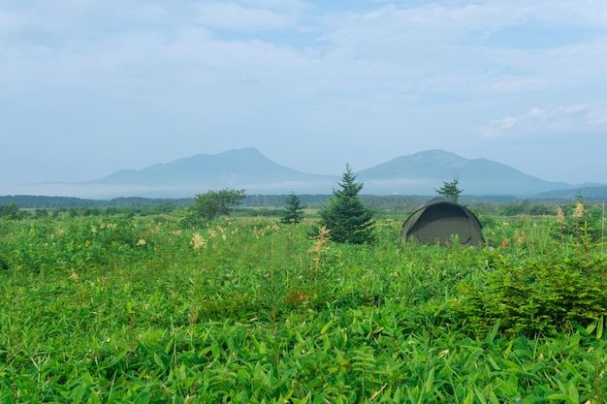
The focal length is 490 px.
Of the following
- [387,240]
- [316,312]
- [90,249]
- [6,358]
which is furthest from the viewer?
[387,240]

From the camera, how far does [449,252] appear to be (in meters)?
9.87

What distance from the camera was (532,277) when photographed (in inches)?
220

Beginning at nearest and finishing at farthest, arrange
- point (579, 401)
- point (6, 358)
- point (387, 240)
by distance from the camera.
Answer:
point (579, 401) → point (6, 358) → point (387, 240)

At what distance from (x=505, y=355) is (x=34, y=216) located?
115ft

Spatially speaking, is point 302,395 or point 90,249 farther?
point 90,249

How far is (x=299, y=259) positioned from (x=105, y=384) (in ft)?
14.1

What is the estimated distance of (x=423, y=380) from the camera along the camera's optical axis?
3.45 m

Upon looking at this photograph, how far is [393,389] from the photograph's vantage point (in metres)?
3.31

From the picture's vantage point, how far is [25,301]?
22.3 ft

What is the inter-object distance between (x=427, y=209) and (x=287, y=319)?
37.6ft

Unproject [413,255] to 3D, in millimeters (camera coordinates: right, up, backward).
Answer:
(2103, -1019, -9344)

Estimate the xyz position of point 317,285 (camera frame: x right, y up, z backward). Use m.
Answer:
(0.17, -1.02, -5.98)

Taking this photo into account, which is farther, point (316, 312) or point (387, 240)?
point (387, 240)

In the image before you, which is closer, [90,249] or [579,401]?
[579,401]

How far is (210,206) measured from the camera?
34.8 metres

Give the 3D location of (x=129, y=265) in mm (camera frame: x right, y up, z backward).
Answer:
(-3537, -1301, -9938)

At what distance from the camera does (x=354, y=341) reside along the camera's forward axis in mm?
4262

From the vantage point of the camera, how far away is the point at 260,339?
4383mm

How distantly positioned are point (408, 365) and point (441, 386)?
0.31 m

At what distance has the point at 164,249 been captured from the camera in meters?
12.4

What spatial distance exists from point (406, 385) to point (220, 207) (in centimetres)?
3287

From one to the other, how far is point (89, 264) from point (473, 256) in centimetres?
739
